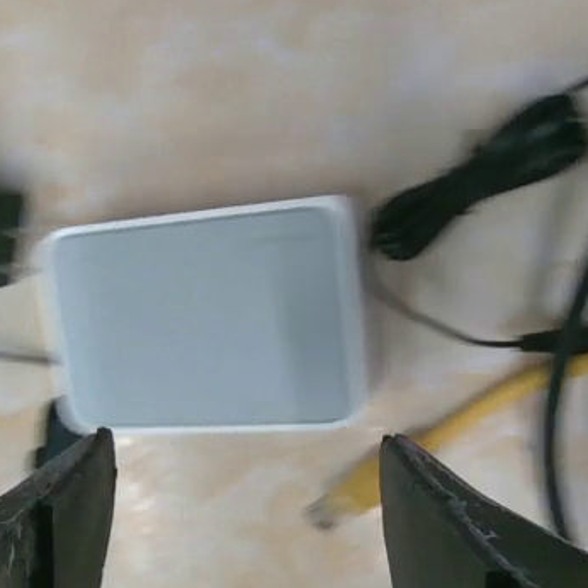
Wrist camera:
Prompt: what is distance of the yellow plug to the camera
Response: 250 mm.

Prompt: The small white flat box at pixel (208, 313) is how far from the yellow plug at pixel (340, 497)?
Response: It comes to 78 mm.

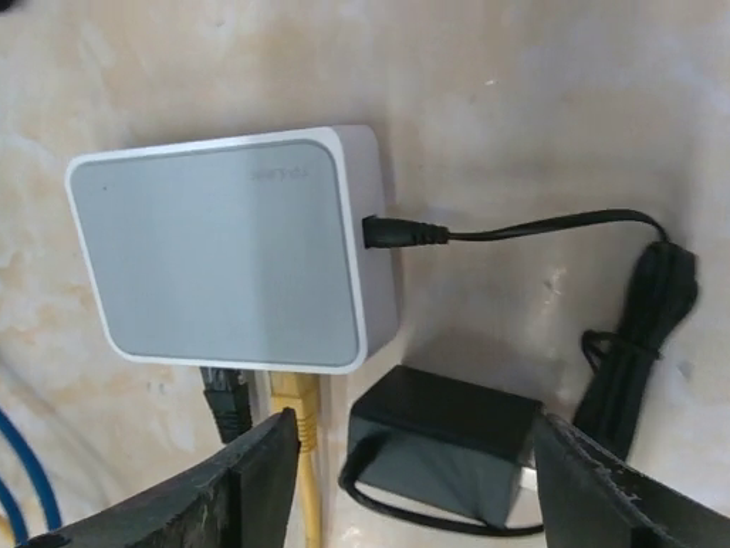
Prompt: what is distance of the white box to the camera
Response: 181 mm.

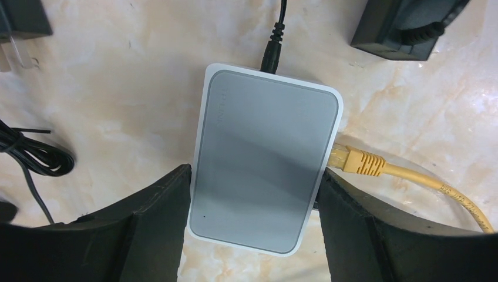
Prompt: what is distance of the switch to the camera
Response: 132 mm.

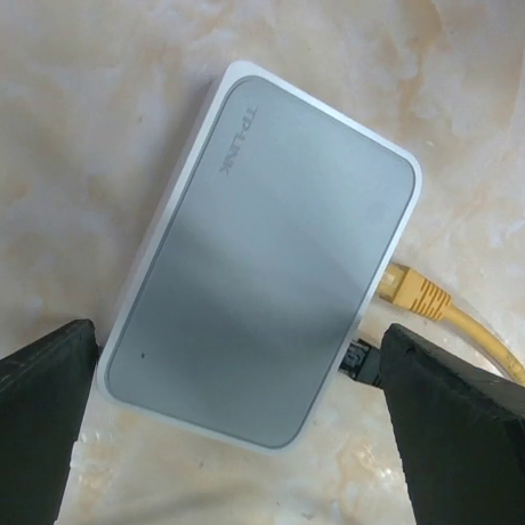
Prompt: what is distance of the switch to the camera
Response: 145 mm.

